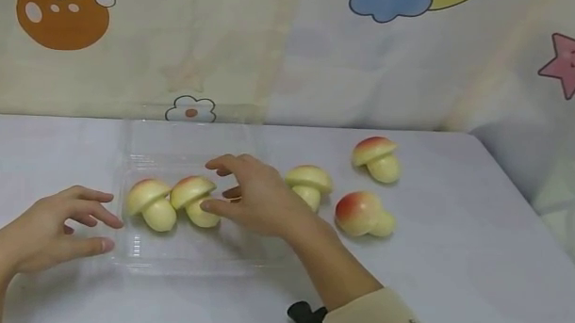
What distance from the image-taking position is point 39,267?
1.323ft

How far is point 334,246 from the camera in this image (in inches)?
18.64

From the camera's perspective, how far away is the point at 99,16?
554 mm

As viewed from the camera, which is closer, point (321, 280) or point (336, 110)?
point (321, 280)

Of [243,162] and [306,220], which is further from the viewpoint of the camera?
[243,162]

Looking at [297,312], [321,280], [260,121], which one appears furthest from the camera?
[260,121]

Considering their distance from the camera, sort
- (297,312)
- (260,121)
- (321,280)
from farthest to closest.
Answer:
(260,121) → (297,312) → (321,280)

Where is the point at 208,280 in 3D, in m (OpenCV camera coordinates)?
(-0.095, 0.156, 0.534)

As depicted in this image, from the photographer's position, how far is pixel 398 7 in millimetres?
661

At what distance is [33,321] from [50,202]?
15.0 centimetres

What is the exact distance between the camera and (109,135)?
0.674 m

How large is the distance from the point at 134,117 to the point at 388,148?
1.346ft

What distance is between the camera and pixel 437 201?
73.5cm

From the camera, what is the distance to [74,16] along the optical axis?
54.1 cm

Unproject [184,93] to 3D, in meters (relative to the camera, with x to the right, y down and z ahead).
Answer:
(-0.170, -0.126, 0.721)

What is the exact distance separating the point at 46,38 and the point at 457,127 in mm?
707

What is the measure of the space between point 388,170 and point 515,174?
8.19 inches

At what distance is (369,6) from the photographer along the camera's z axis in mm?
653

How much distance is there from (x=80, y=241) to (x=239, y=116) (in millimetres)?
414

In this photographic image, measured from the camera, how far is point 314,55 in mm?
711

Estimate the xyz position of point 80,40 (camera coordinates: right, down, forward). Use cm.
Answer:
(-29.7, -19.6, 57.8)

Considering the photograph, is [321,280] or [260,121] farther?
[260,121]

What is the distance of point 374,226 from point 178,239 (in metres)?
0.249
